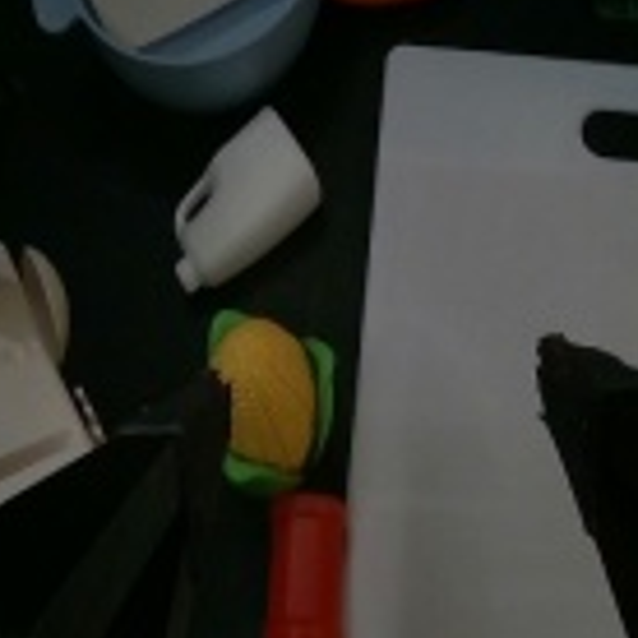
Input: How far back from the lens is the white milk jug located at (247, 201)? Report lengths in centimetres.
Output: 33.2
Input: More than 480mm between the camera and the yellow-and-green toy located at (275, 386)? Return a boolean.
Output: false
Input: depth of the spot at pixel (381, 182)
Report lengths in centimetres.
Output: 35.4
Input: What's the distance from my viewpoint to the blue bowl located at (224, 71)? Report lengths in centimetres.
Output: 33.6
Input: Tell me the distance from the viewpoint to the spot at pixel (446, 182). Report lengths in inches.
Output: 13.8
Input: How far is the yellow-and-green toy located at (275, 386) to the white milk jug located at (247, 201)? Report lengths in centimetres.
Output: 9.8
